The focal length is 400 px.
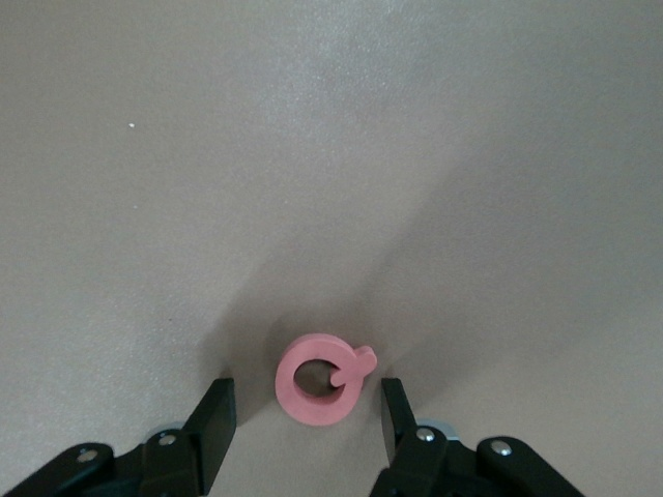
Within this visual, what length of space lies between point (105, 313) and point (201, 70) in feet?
0.324

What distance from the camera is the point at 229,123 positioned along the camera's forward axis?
149 millimetres

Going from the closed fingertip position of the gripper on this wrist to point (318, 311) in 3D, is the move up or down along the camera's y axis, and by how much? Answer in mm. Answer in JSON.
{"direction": "up", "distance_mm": 36}

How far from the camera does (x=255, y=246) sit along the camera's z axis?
15.3 cm

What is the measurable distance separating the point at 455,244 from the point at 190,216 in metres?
0.101

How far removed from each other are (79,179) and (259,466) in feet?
0.430

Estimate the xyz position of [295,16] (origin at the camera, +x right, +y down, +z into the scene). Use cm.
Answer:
(-1.4, -8.6, 14.6)

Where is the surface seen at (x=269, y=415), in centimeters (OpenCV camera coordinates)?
(-2.5, 6.5, 15.7)

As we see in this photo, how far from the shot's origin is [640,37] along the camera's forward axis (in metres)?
0.150

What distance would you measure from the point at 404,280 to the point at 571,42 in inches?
4.30

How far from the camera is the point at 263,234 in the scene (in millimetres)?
152

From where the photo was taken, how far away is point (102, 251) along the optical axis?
0.496 ft

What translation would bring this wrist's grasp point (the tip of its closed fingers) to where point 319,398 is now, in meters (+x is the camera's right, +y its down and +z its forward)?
(0.005, -0.002, -0.009)

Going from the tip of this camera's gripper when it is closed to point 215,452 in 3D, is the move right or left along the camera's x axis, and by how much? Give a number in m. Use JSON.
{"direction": "left", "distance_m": 0.028}

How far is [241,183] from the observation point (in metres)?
0.150

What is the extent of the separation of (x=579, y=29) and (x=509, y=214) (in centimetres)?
7.4

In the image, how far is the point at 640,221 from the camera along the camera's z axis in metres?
0.155

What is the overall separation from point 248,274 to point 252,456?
7.3 centimetres

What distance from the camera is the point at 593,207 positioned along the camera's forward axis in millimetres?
154

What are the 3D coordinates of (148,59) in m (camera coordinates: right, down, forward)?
(-0.068, -0.070, 0.146)

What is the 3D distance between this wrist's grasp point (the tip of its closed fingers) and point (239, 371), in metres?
0.030

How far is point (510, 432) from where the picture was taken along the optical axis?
0.523ft
